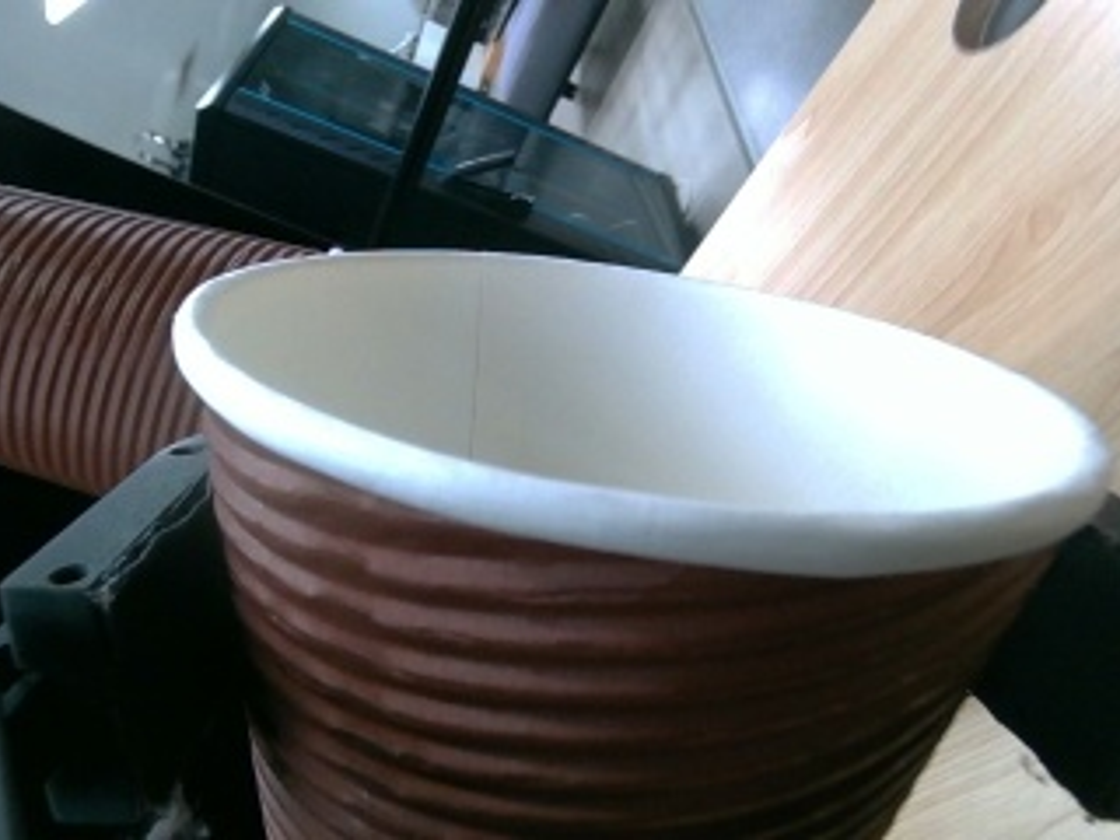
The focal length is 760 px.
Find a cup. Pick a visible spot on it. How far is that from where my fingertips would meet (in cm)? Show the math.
Where the fingertips would meet: at (583, 463), depth ≈ 11.2 cm
Cup: at (645, 516), depth ≈ 4.6 cm
Forward = object depth - fingertip depth = 4.6 - 11.2 = -6.6 cm
Right of the fingertips ≈ -0.1 cm
Down from the fingertips ≈ -0.1 cm
Total distance = √(forward² + right² + down²) = √((-6.6)² + (-0.1)² + (-0.1)²) = 6.6 cm
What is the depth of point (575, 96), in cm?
365.7
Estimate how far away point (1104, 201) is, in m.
0.226
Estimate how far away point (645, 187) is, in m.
2.105
